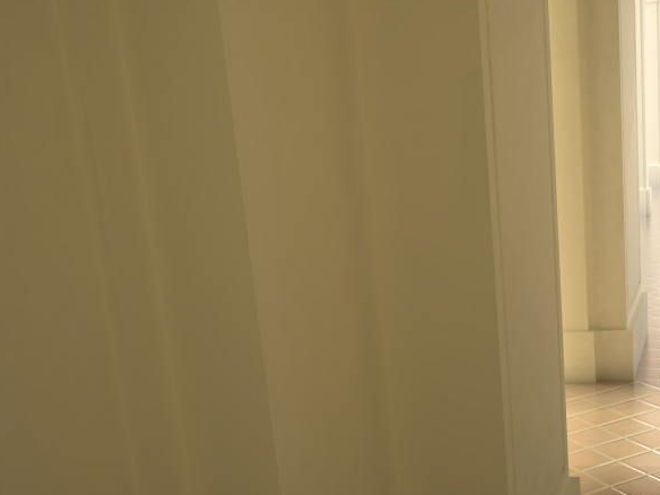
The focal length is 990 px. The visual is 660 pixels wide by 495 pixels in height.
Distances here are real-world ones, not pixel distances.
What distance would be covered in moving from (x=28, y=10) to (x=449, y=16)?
58.3 inches

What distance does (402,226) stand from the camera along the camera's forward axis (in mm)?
3653

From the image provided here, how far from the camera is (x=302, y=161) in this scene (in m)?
3.13

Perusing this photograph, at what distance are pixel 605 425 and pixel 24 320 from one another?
17.6 ft

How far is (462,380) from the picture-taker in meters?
3.67

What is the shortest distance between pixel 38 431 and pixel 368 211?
5.23ft

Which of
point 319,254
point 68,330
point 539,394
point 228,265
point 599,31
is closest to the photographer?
point 68,330

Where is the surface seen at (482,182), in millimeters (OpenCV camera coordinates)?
(538, -229, 3513)

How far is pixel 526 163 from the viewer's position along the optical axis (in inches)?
162

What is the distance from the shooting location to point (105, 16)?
8.99 ft

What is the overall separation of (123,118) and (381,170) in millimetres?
1135

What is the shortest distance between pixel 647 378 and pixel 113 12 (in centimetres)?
625

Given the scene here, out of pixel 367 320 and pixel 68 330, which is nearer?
pixel 68 330

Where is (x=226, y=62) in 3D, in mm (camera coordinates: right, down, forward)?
(-268, -481, 2703)

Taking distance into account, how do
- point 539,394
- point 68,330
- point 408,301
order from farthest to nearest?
point 539,394, point 408,301, point 68,330

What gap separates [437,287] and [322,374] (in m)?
0.66

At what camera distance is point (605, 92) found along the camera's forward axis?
7619mm

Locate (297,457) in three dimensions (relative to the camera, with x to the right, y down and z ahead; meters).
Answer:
(-0.10, 0.64, 3.01)

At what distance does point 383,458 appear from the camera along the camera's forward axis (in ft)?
12.2

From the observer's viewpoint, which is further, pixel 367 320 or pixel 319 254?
pixel 367 320

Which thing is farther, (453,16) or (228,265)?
(453,16)

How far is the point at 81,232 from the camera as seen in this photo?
265 cm

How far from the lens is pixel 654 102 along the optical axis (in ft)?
64.4
